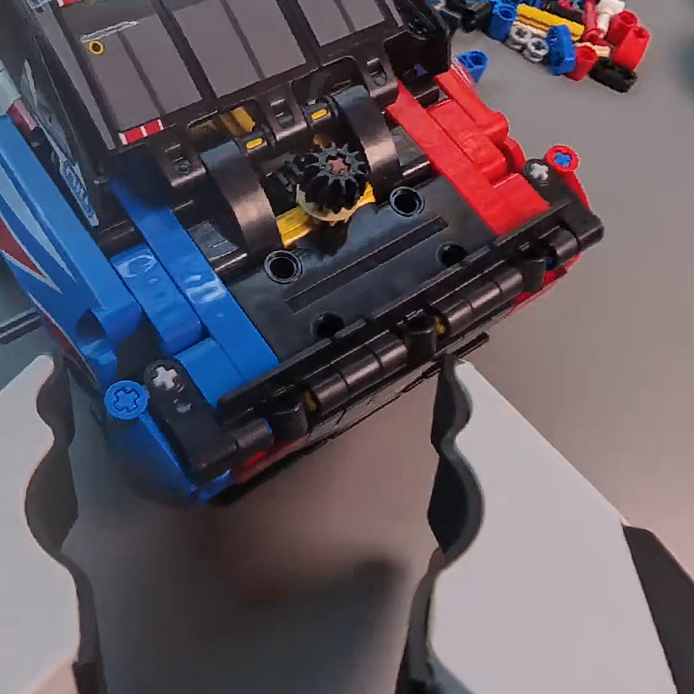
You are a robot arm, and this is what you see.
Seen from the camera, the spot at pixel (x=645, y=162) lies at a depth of 24 centimetres.
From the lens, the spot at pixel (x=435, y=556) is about 16 centimetres away.
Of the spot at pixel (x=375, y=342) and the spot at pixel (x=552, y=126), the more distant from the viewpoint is the spot at pixel (x=552, y=126).
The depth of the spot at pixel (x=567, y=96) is 25 centimetres.
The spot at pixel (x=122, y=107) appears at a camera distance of 12 centimetres.
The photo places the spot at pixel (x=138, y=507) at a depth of 15 centimetres.
